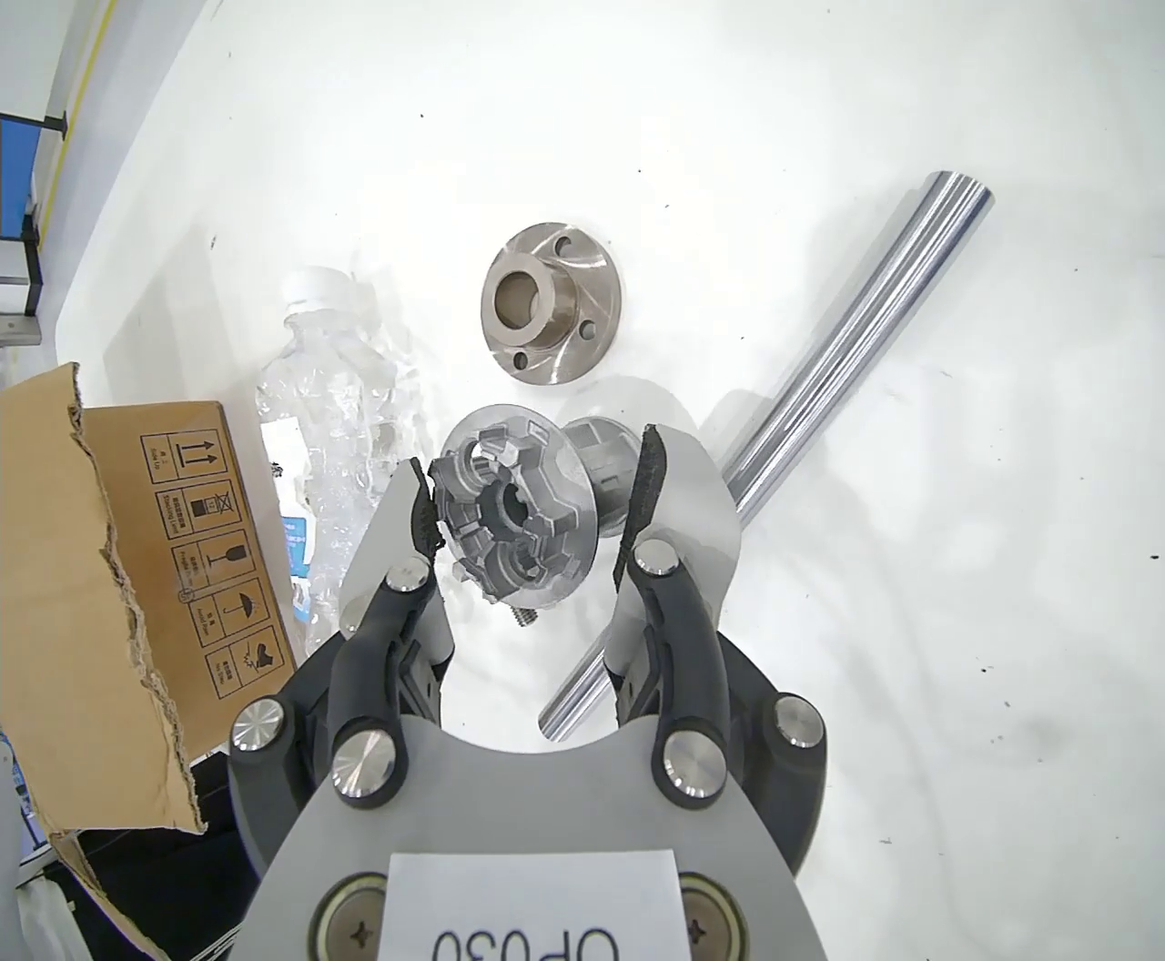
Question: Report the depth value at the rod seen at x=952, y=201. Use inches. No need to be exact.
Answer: I'd say 4 inches.

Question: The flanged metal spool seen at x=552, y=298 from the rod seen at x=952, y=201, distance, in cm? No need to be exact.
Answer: Straight line: 10 centimetres.

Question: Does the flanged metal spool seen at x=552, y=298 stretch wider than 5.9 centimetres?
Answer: no

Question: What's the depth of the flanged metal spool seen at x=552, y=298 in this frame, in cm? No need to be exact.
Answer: Estimated at 13 centimetres.

